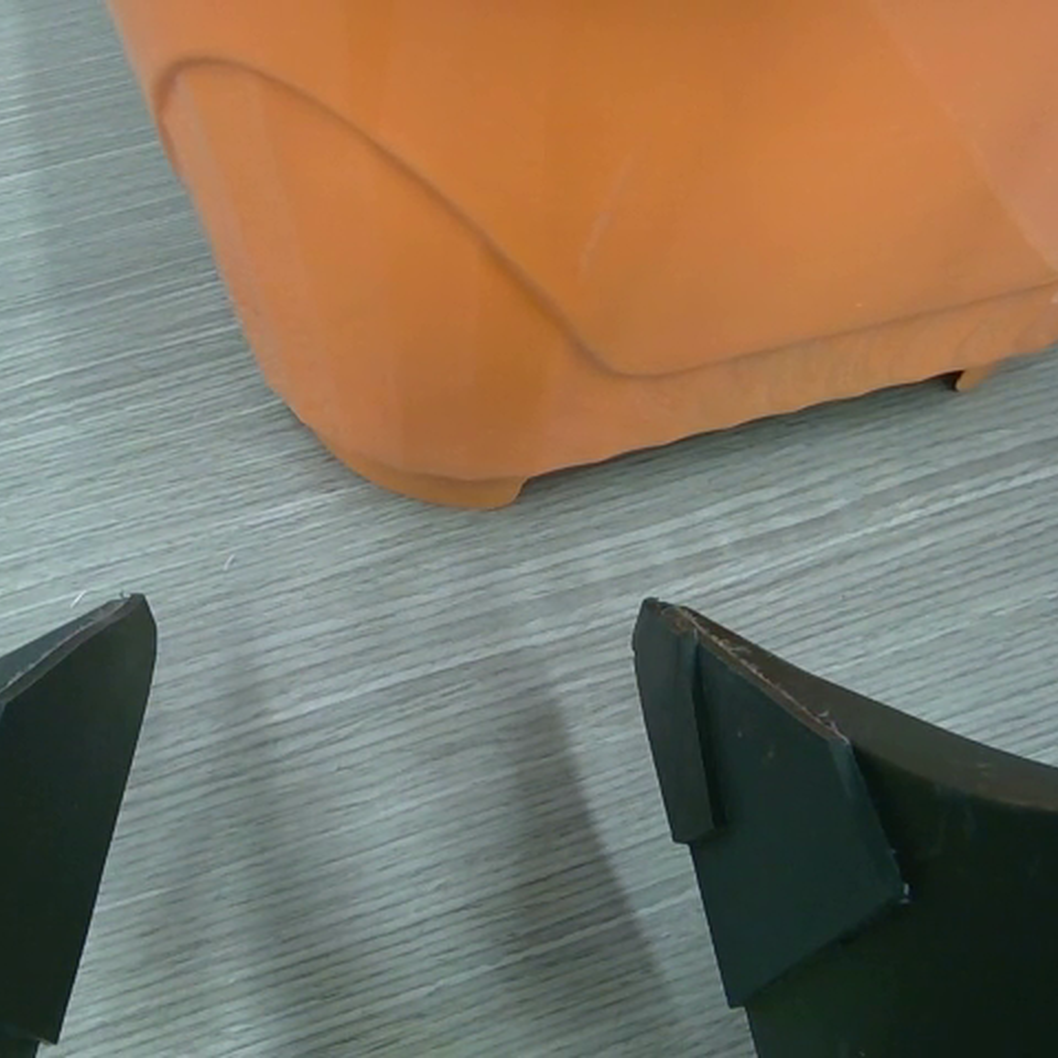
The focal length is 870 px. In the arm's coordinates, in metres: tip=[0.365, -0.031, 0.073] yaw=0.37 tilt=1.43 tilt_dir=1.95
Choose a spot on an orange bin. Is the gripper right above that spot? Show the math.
Orange bin: at (530, 236)
Going straight down, the gripper lands at: (408, 739)
Offset right in the image ≈ 0.023 m
Offset up in the image ≈ 0.043 m
Image right, in the arm's axes = (cos(yaw), sin(yaw)) = (cos(0.37), sin(0.37)) = (0.932, 0.362)
Image up, in the arm's axes = (-sin(yaw), cos(yaw)) = (-0.362, 0.932)
Move = offset right × image right + offset up × image up = 0.023 × (0.932, 0.362) + 0.043 × (-0.362, 0.932) = (0.006, 0.048) m
Target = tip + move = (0.365, -0.031) + (0.006, 0.048) = (0.371, 0.017) m
Length of the move = √(0.006² + 0.048²) = 0.048 m
Lined up (within 0.02 m)? 0.048 ≥ 0.02, so no
